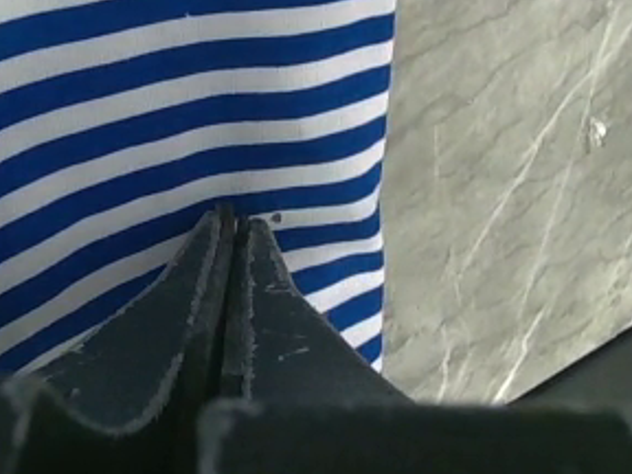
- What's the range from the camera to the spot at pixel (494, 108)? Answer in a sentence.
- The estimated depth of the spot at pixel (494, 108) from the camera is 17.8 centimeters.
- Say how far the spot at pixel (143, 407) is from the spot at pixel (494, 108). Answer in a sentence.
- From the spot at pixel (143, 407) to the spot at pixel (494, 108) it is 12.4 centimeters.
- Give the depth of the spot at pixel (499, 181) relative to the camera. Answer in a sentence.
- The camera sees the spot at pixel (499, 181) at a depth of 19.0 centimeters.
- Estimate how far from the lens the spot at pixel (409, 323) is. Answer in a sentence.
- From the lens, the spot at pixel (409, 323) is about 19.7 centimeters away.
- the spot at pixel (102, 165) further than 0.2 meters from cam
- no
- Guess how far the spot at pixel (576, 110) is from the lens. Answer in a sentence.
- In this image, the depth of the spot at pixel (576, 110) is roughly 19.2 centimeters.
